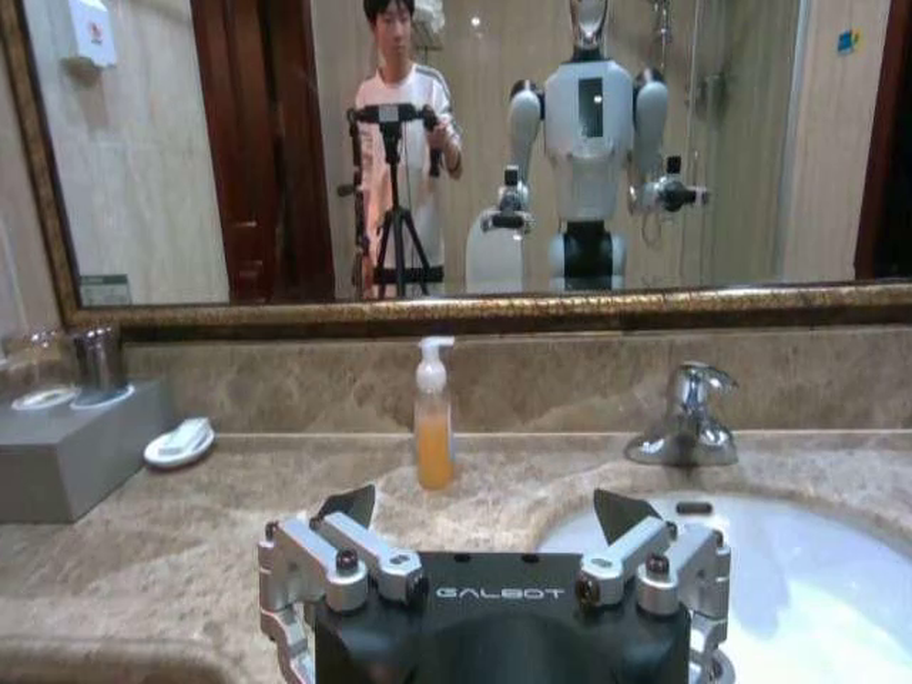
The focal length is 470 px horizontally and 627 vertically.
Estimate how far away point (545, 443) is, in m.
0.778
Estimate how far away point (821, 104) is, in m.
2.041
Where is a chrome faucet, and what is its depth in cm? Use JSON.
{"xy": [681, 428], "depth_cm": 66.8}
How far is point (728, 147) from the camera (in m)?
2.523
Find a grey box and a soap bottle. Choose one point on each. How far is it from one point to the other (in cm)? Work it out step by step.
Grey box: pixel (64, 456), depth ≈ 64.6 cm
Soap bottle: pixel (432, 402), depth ≈ 68.2 cm
Difference in the image plane ≈ 51.3 cm
Depth difference = 68.2 - 64.6 = 3.6 cm
Straight-line distance = √(difference in the image plane² + depth difference²) = √(51.3² + 3.6²) = 51.4 cm
